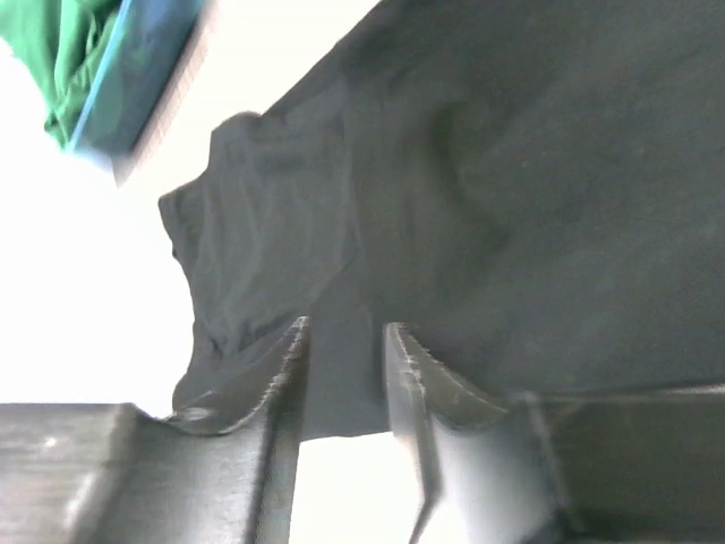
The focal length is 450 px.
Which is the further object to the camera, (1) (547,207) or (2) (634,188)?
(1) (547,207)

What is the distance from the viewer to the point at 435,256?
0.798ft

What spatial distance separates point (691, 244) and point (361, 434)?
19.5 cm

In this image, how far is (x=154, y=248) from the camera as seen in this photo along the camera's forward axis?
0.508 metres

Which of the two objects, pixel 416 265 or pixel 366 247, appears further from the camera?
pixel 366 247

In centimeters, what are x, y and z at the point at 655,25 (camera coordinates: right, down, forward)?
(11.8, -10.1, 17.8)

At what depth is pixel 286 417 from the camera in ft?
0.249

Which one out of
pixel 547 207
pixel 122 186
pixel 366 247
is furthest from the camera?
pixel 122 186

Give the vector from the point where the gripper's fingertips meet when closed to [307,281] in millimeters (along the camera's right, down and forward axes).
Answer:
(-36, -13, 166)

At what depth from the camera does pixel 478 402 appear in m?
0.081

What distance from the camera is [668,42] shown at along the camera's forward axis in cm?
17.4

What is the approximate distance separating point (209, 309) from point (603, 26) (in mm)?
359

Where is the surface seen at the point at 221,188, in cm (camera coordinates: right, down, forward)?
(-13.1, -7.9, 40.8)

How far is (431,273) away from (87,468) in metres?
0.221

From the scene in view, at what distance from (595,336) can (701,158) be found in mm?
78

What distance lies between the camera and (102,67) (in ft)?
1.452

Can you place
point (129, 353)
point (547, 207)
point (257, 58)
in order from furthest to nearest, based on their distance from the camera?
point (129, 353)
point (257, 58)
point (547, 207)

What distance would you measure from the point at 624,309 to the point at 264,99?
0.312 meters

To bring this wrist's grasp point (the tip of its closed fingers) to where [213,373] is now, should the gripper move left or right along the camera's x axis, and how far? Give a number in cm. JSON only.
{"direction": "left", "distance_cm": 13.1}

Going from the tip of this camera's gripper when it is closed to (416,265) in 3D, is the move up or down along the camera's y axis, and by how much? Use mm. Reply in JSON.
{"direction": "up", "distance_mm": 23}

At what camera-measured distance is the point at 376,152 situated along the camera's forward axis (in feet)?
0.912

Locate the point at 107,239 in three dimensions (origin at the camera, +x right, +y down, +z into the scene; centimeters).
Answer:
(-32.9, -4.5, 56.6)

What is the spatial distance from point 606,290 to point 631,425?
17.1 cm

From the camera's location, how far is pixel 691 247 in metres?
0.166

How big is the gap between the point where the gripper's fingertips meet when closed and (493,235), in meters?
0.106

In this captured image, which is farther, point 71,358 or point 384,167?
point 71,358

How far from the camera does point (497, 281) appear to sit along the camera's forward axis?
21.8 centimetres
